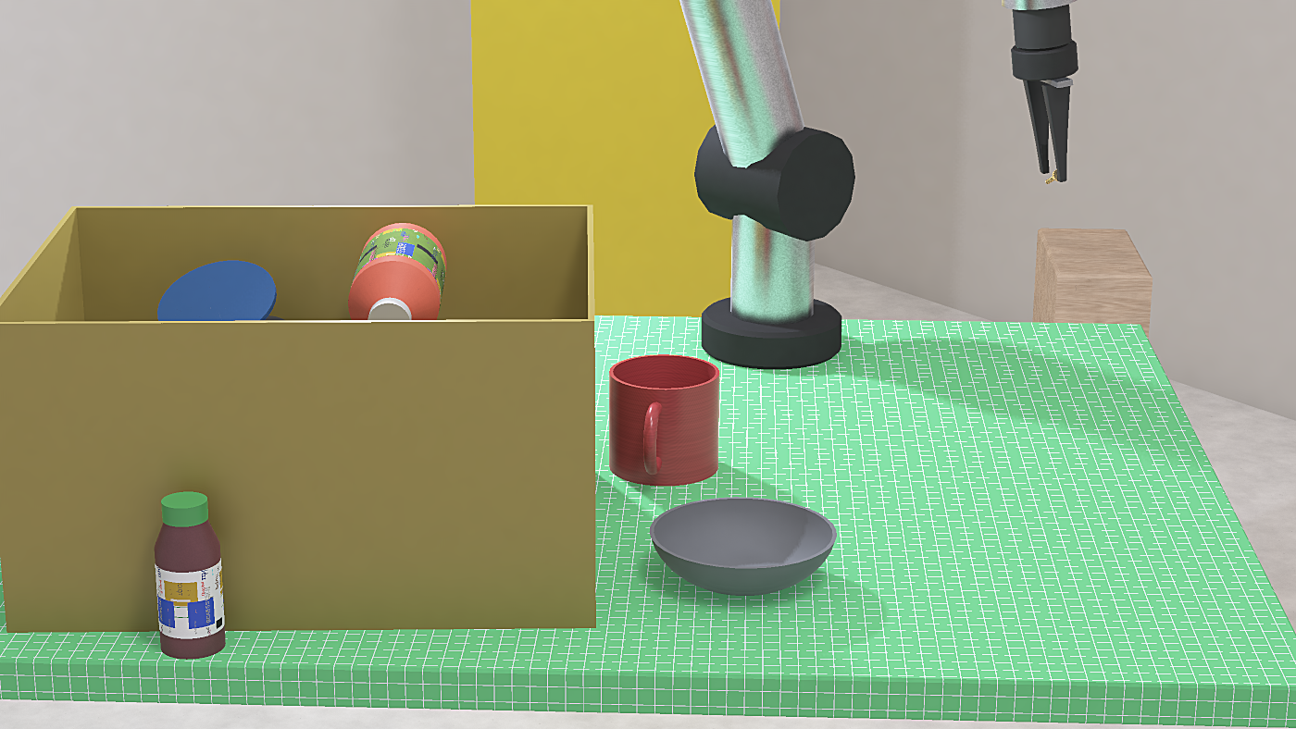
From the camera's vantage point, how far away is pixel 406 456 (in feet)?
5.304

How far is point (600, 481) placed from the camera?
1922mm

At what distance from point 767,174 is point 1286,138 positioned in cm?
220.6

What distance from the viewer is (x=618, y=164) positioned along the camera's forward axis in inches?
142.50

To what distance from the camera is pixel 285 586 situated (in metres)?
1.644

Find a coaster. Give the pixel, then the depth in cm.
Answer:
(220, 294), 181.0 cm

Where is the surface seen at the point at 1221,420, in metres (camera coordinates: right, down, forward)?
(0.992, 0.097, 4.202)

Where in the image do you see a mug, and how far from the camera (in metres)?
(664,419), 1.895 metres

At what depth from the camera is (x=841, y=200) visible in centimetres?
218.2

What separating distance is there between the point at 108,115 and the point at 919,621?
2816 millimetres

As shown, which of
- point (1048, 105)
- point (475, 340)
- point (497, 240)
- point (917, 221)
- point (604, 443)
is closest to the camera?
point (475, 340)

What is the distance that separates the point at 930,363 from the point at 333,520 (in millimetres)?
750

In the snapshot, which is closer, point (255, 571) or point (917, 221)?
point (255, 571)

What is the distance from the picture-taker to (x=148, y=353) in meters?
1.589

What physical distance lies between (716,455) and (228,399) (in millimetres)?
477

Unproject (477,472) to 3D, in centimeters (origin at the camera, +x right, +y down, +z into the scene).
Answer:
(-11.4, 7.2, 162.1)

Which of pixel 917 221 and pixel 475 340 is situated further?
pixel 917 221

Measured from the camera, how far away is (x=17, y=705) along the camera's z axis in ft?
10.328

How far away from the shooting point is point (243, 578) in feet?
5.386
